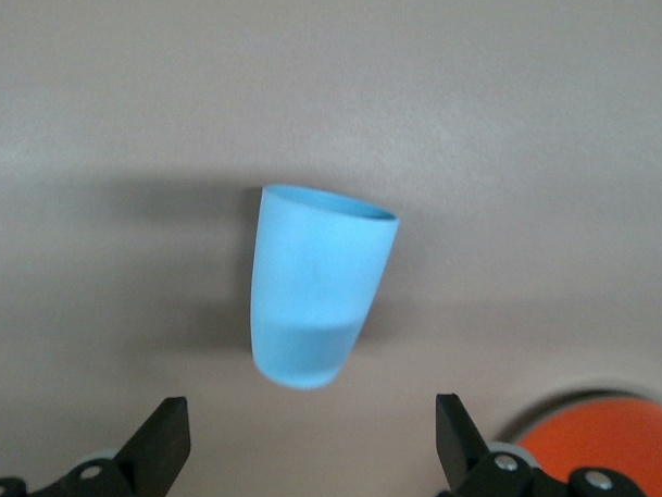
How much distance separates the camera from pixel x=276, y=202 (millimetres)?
220 mm
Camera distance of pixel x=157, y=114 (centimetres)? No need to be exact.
26 cm
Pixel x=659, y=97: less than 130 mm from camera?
No
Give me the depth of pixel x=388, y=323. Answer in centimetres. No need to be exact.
28 cm
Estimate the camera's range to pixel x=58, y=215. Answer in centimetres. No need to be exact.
26 cm
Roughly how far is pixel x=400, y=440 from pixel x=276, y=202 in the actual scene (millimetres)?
194 mm
